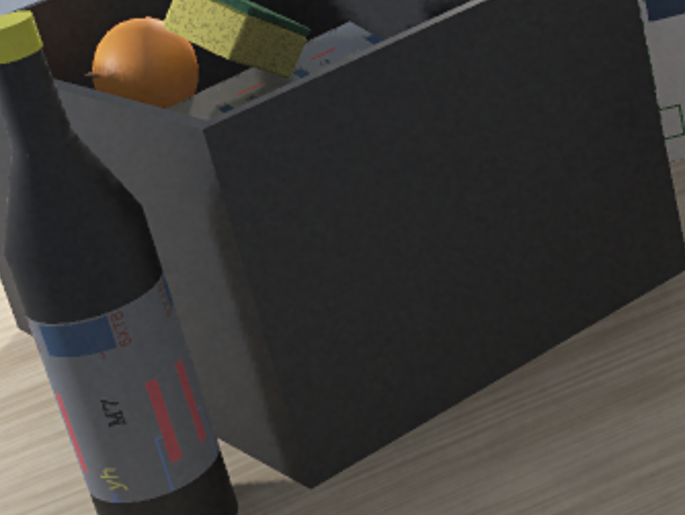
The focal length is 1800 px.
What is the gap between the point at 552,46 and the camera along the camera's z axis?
1047 mm

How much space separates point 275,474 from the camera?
104.1 cm

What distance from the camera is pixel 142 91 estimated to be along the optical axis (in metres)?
1.192

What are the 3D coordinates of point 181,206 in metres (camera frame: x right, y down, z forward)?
(-0.088, -0.028, 0.992)

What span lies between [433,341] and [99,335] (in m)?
0.209

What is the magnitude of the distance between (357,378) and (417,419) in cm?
5.3

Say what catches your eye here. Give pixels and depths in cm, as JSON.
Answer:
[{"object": "sponge", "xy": [236, 27], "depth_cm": 114.0}]

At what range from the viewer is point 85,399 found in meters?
0.948

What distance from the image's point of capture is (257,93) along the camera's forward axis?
3.963 ft

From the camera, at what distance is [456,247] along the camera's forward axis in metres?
1.036

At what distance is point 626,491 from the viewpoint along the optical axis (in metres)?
0.932

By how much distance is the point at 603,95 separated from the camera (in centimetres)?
107.6

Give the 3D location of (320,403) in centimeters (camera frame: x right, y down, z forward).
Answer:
(-1.2, 8.1, 100.4)
